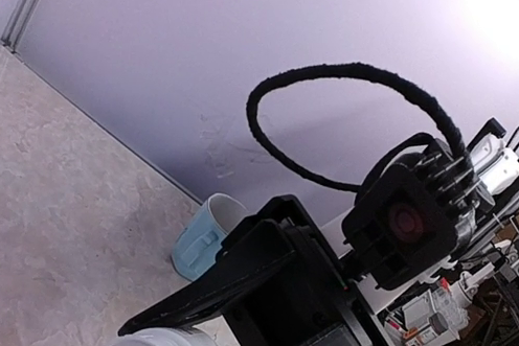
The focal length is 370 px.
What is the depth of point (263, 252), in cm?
15.7
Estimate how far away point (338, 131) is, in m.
0.650
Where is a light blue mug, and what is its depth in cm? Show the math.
Position in the image: (196, 248)
Endpoints: (180, 273), (232, 198)
Span in pixels = √((232 − 180)² + (273 − 198)²) = 91 px
Real span ≈ 12.5 cm
Depth = focal length × real span ÷ span in pixels = 370 × 12.5 ÷ 91 = 50.8 cm
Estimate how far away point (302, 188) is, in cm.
71.3
